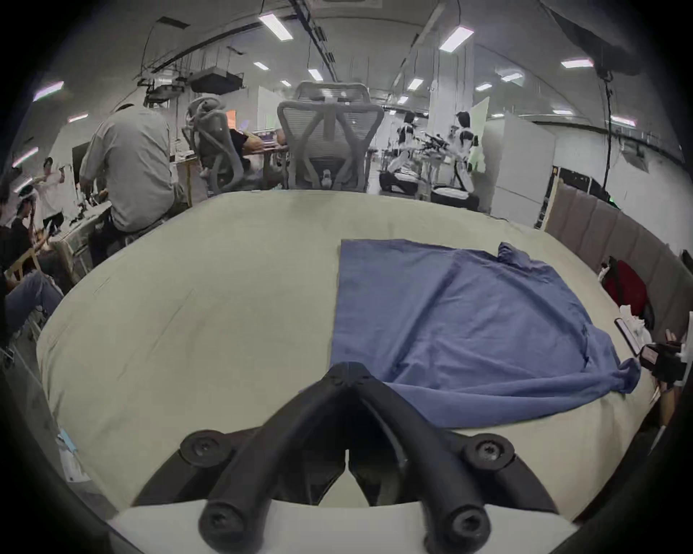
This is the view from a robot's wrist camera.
Which one's nearer, pixel <380, 118> or pixel <409, 156>? Return JSON. Answer: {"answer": "pixel <380, 118>"}
Distance from camera: which is greater, pixel <175, 337> or pixel <363, 287>? Return JSON. Answer: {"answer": "pixel <363, 287>"}
Work out how far pixel <363, 287> is from pixel <175, 337>. [m] Return JSON. Answer: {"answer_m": 0.298}
